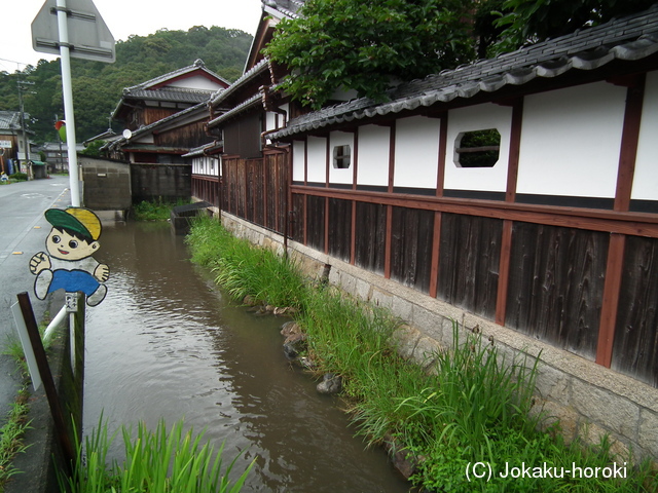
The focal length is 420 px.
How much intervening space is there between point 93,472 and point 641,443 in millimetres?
4175

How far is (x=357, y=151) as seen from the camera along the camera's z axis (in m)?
7.41

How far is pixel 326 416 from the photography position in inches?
216

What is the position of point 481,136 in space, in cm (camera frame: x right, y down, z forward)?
(316, -229, 864)

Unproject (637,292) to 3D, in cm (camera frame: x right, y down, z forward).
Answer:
(246, 36, 333)

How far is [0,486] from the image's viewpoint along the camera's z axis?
2.72 metres

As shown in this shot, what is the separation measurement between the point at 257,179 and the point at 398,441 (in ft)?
33.3

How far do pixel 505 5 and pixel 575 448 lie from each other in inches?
200

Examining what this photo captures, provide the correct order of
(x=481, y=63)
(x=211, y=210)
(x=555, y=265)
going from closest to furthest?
1. (x=555, y=265)
2. (x=481, y=63)
3. (x=211, y=210)

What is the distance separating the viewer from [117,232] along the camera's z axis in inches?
798

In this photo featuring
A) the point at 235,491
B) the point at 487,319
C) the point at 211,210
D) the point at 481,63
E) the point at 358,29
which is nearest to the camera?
the point at 235,491

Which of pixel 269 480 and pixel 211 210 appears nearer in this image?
pixel 269 480

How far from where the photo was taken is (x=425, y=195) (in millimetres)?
5723

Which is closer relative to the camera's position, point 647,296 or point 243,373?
point 647,296

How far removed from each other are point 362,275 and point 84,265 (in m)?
4.34

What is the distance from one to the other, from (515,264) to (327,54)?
4.92 meters

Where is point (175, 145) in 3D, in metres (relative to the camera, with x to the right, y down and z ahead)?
(-10.49, -6.91, 28.52)

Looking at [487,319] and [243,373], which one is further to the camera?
[243,373]

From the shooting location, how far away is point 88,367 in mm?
6680

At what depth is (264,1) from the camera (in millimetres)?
10211

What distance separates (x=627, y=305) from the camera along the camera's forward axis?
340cm

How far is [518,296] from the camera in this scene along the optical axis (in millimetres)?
4383

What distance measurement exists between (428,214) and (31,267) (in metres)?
4.56
